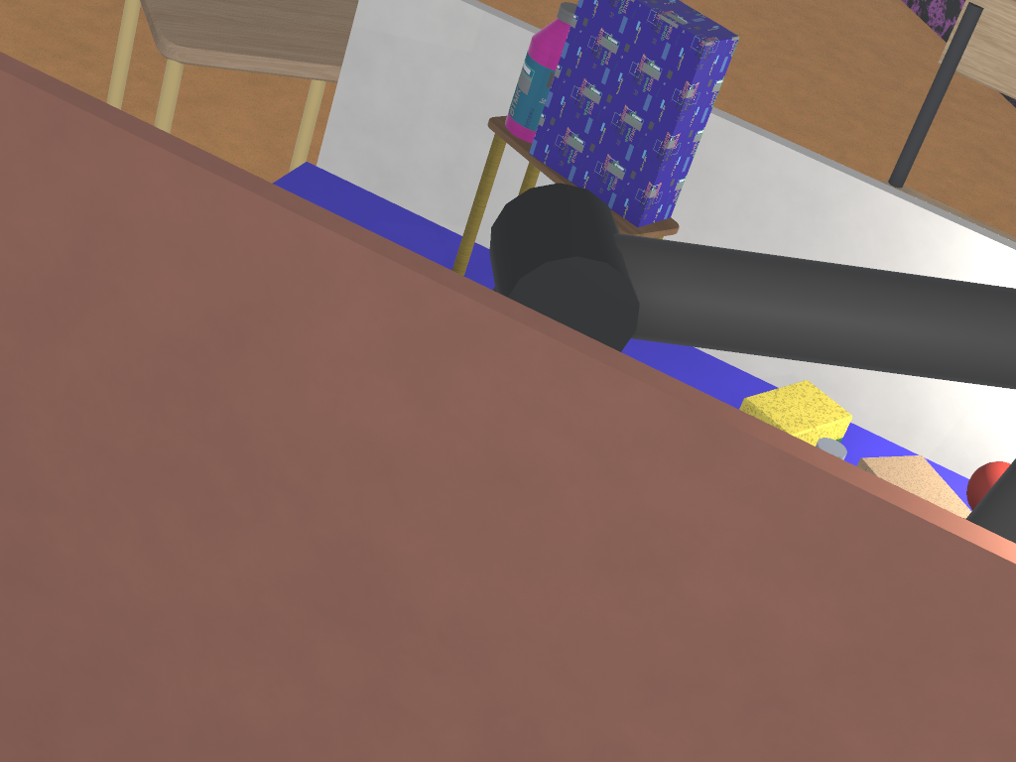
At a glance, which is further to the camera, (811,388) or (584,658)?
(811,388)

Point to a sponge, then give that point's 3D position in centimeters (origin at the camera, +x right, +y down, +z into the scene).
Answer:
(800, 412), at (32.2, 3.4, 200.9)

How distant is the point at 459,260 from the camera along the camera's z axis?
2108 millimetres

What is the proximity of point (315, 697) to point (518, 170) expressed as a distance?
1078mm

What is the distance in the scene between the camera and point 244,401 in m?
1.163

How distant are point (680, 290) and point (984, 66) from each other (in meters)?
1.973

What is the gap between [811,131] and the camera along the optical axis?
4672 mm

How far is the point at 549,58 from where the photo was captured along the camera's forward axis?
1.958 m

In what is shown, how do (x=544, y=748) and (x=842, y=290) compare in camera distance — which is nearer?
(x=544, y=748)

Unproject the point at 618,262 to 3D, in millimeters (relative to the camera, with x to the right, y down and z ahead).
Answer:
(84, -90, 1376)

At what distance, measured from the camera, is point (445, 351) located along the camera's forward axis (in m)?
1.087

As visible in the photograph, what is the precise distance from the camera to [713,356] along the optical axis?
220.4 centimetres

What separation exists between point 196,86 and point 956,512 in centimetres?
239.6

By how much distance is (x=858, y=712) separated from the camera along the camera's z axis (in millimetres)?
1077

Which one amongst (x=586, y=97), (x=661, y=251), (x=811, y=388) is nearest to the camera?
(x=661, y=251)

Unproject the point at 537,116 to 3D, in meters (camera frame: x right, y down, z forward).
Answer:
(0.032, -0.289, 1.993)

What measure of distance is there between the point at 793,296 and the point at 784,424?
58.8cm

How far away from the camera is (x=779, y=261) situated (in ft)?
4.672
